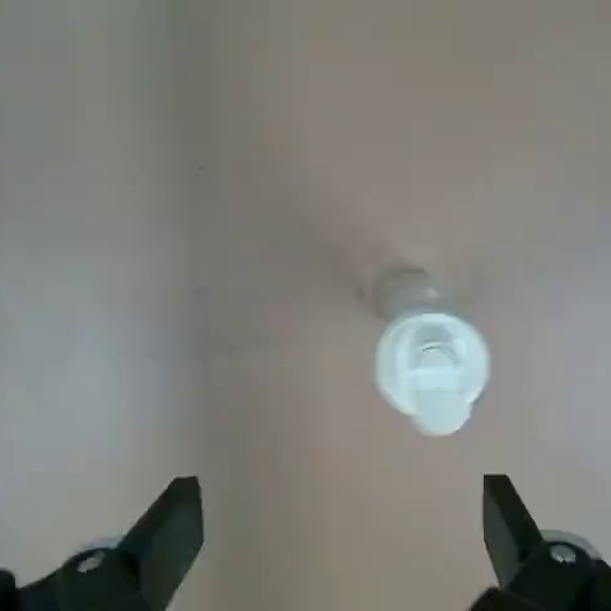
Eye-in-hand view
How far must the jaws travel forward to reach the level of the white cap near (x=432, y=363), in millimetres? Approx. 87 millimetres
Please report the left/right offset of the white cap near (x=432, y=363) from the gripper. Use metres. Right 0.037 metres
